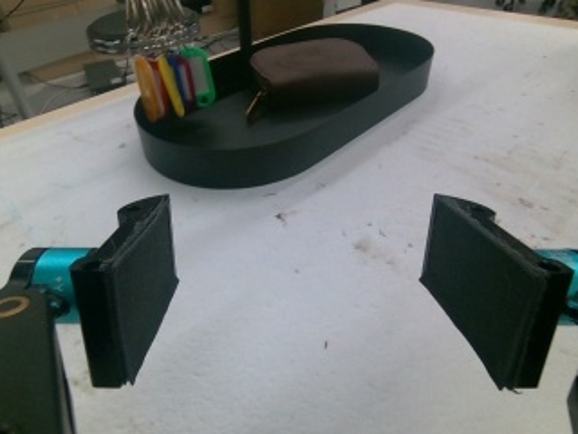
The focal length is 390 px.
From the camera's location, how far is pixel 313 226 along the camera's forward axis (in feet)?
0.748

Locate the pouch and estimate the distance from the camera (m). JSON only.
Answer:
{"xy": [316, 69], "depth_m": 0.337}

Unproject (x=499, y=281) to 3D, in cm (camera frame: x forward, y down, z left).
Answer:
(8.1, 1.3, -4.2)

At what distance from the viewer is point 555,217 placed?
9.09 inches

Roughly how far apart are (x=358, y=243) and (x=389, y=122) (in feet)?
0.478

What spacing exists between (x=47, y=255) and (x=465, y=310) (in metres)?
0.094

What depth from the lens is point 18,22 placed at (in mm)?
1402

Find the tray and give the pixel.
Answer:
(387, 85)

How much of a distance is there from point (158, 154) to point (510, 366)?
236 millimetres

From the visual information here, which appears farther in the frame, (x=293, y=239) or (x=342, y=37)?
(x=342, y=37)

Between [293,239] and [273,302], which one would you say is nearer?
[273,302]

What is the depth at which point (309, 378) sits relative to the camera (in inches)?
6.25

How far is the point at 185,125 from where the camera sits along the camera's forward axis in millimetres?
324

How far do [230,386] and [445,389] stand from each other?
0.276ft

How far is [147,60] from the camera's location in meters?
0.283

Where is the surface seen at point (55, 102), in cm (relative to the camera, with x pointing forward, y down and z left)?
(189.7, -57.9, 117.9)

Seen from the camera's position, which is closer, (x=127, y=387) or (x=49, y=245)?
(x=127, y=387)

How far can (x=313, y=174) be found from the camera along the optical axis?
10.56 inches

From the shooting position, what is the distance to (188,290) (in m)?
0.193
